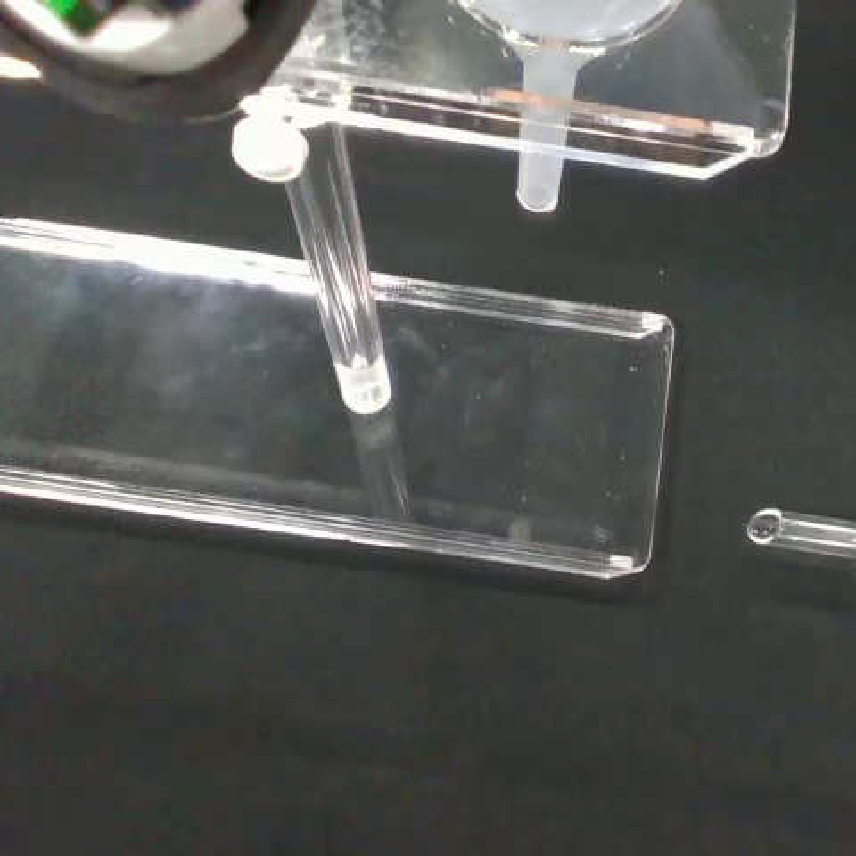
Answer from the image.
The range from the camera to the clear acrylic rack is 360 millimetres.
